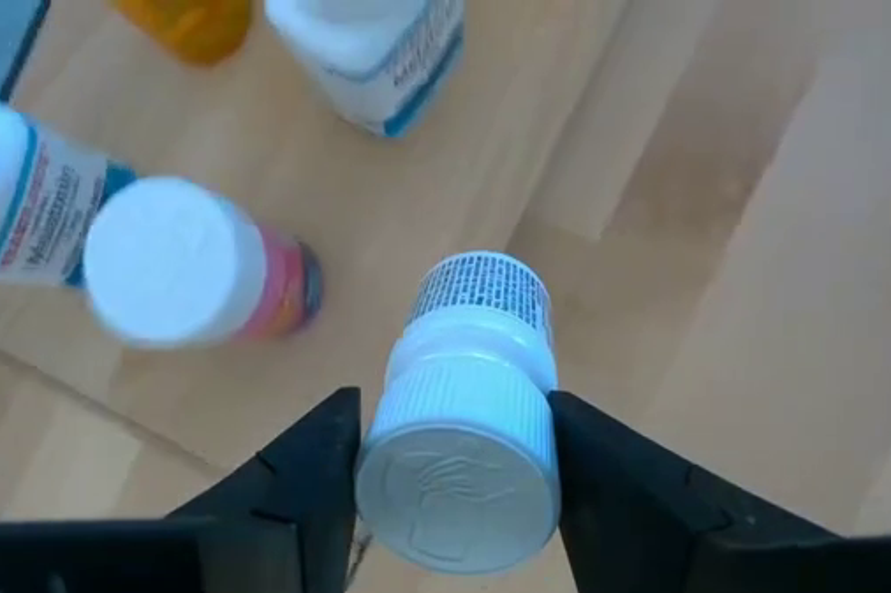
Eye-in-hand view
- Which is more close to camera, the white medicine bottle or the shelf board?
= white medicine bottle
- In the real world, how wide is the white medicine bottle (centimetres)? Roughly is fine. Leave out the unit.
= 3
